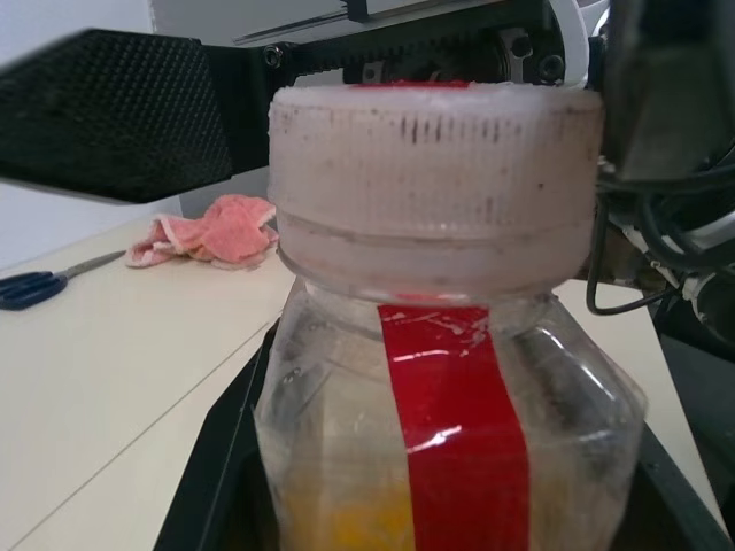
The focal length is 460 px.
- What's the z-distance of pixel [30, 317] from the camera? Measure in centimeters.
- 48.5 cm from the camera.
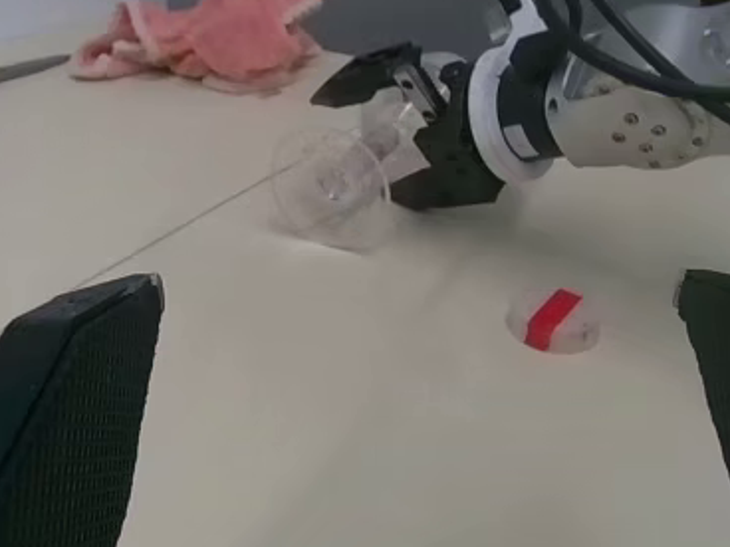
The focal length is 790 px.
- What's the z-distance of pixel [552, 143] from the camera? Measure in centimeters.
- 37.6 cm from the camera.
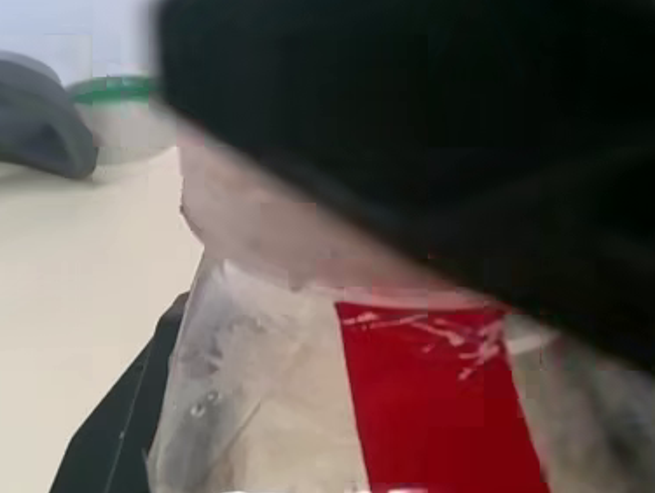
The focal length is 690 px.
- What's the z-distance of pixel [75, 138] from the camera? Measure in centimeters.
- 44.9 cm from the camera.
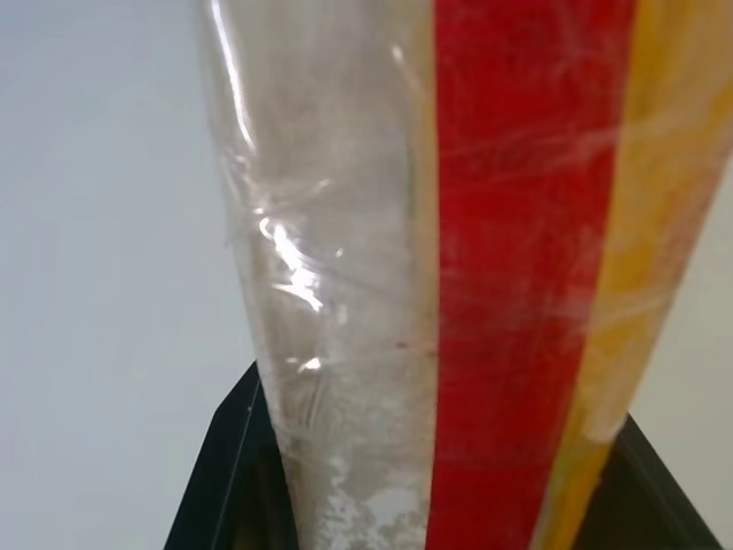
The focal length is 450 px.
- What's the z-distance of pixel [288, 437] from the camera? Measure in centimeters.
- 6.4 cm from the camera.
